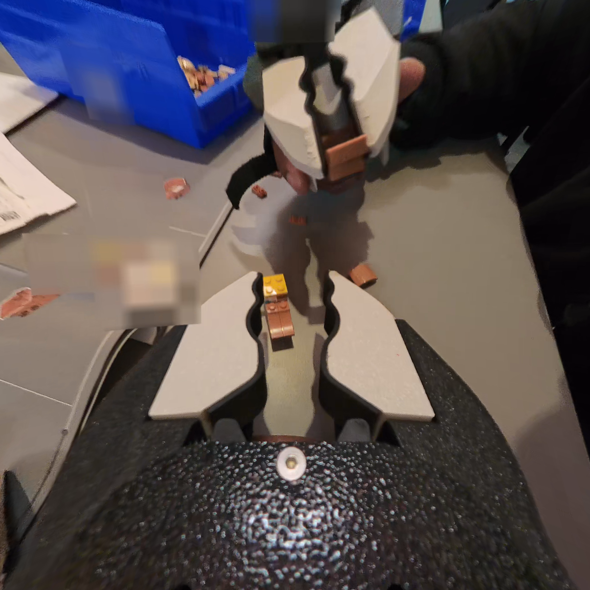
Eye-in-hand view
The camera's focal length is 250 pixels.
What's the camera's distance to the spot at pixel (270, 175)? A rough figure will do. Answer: Approximately 27 centimeters.
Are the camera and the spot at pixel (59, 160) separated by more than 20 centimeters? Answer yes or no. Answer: Yes
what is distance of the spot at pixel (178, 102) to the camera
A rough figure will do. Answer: Its depth is about 24 centimeters.
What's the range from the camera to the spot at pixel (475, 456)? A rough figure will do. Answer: Around 5 centimeters.
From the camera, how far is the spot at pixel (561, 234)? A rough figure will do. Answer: 22 centimeters, roughly.
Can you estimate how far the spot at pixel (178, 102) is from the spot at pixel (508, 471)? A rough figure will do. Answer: Close to 34 centimeters.
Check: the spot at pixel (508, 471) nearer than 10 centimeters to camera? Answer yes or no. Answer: Yes
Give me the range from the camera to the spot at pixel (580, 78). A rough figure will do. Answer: Around 23 centimeters.
